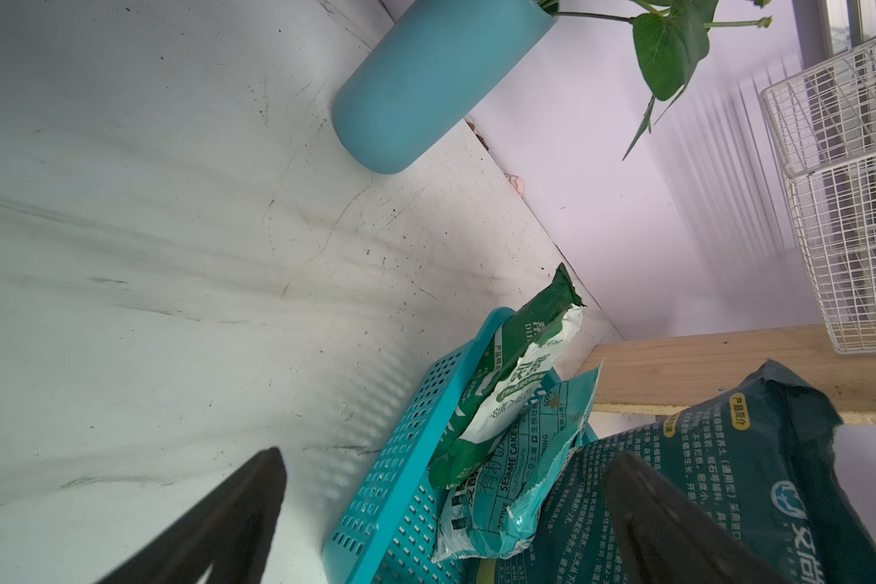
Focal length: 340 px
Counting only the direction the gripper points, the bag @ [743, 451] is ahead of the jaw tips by 2.8 in.
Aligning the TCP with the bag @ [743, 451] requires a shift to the right.
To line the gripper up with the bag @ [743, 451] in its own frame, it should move 6.8 in to the right and 3.4 in down.
